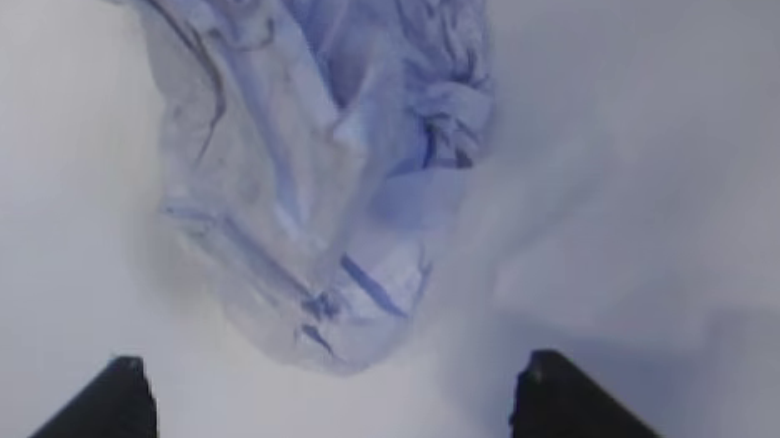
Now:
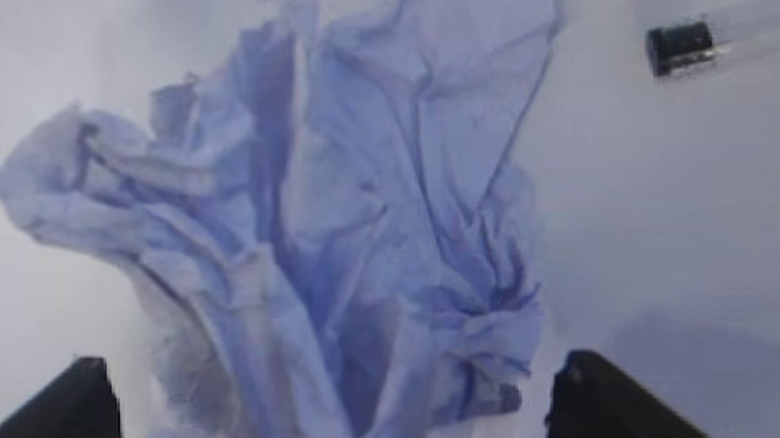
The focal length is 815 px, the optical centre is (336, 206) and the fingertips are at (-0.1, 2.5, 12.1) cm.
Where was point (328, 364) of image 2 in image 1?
[320, 69]
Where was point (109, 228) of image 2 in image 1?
out of view
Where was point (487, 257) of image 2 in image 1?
[445, 46]
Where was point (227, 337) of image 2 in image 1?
[236, 69]
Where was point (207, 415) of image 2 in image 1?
[214, 172]
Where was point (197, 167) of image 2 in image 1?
out of view
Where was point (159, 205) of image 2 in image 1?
out of view
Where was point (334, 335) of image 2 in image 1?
[323, 61]
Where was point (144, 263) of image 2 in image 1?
[165, 8]
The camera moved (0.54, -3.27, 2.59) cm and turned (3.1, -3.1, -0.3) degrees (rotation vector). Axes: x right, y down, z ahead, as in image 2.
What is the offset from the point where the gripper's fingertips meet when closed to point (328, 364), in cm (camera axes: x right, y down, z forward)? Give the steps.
Same point in image 1: (320, 69)
Lens distortion: small
Without the rotation = (320, 69) rotated by (-3.1, 3.1, 0.3) degrees = (365, 114)
Disparity in y = 114 − 364 = -250 px
Pixels from centre = 114 − 206 = -92 px
Depth = (focal length × move down − pixels from centre × move ahead) / disparity = (815 × (-3.27) − (-92) × 2.59) / (-250) = (-2665.05 − (-238.28)) / (-250) = -2426.77 / (-250) = 9.7 cm
Right of the camera = (x − centre x) × depth / focal length = (328 − 336) × 9.7 / 815 = -0.1 cm
Down from the camera = (y − centre y) × depth / focal length = (364 − 206) × 9.7 / 815 = 1.9 cm
Offset = (right, down, depth) − fingertips = (-0.1, 1.9, 9.7) − (-0.1, 2.5, 12.1) = (0.0, -0.6, -2.4) cm
Is that point where the fingertips would close? maybe
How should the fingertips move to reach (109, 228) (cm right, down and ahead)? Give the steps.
Same point in image 1: out of view, so can't triangulate
Depth by eye ≈ 10.7 cm
Right of the camera = (x − centre x) × depth / focal length = (109 − 336) × 10.7 / 815 = -3.0 cm
Down from the camera = (y − centre y) × depth / focal length = (228 − 206) × 10.7 / 815 = 0.3 cm
Offset = (right, down, depth) − fingertips = (-3.0, 0.3, 10.7) − (-0.1, 2.5, 12.1) = (-2.9, -2.2, -1.4) cm
Is that point where the fingertips would close? no
